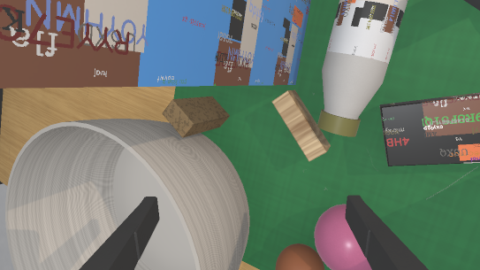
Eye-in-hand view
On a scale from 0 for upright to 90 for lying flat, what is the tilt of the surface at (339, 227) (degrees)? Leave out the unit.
43
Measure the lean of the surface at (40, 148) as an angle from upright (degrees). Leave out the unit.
2
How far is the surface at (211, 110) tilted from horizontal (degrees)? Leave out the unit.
90
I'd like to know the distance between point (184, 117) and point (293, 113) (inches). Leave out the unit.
3.5
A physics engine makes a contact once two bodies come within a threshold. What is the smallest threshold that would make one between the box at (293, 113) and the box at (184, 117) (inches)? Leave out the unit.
2.2
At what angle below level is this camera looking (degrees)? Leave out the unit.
62
